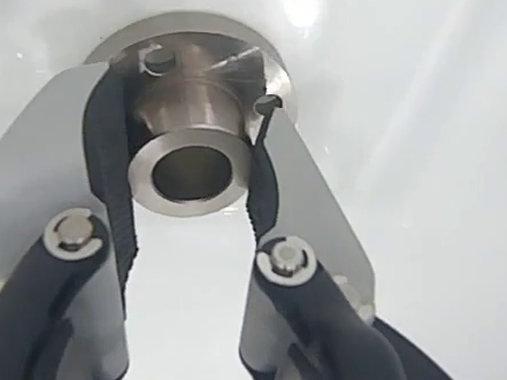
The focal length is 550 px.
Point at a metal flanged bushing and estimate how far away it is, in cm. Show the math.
Location: (198, 72)
Edge pixels: (170, 13), (233, 202)
Apparent span = √((233 - 170)² + (202 - 13)²) = 199 px
Real span ≈ 4.9 cm
Depth = focal length · real span / apparent span = 550 · 4.9 / 199 = 13.5 cm
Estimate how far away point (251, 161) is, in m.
0.13
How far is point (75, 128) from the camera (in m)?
0.11
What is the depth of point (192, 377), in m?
0.25
